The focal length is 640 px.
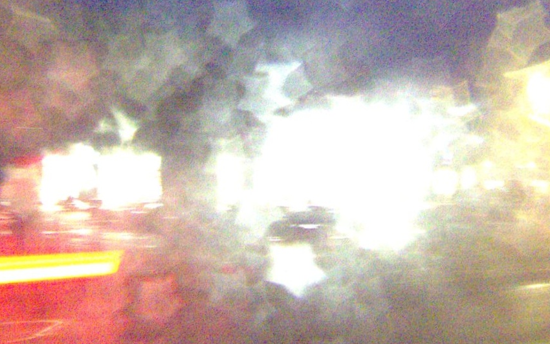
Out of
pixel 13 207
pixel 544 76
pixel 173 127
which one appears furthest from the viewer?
pixel 173 127

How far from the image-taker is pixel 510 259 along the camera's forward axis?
8623mm

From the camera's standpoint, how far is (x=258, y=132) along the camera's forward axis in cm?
3232

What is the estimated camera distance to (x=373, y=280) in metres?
7.31

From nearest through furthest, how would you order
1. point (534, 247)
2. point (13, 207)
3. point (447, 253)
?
point (13, 207) < point (447, 253) < point (534, 247)

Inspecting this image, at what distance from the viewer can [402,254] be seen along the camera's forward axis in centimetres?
813

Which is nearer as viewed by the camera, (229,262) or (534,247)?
(229,262)

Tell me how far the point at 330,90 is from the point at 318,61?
427 mm

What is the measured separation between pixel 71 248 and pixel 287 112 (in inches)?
1125

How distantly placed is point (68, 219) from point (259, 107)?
29712 millimetres

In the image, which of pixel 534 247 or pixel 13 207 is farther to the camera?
pixel 534 247

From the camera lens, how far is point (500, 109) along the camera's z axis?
1796 inches

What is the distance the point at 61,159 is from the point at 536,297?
5.58 meters

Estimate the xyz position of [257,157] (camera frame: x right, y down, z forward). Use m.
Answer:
(-0.93, -0.73, 32.39)

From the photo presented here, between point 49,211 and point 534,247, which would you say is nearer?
point 49,211

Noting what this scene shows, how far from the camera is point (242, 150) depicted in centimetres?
3286

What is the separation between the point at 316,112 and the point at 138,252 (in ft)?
19.3

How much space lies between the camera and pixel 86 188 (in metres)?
2.91

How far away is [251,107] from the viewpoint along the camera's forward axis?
32.4 metres

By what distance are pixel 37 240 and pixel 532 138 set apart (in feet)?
161

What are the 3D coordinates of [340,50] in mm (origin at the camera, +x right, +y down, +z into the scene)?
(854, -1568, 8564)

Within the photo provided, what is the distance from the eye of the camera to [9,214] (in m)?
2.67

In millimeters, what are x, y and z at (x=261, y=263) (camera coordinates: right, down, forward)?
(-181, 1045, 7611)
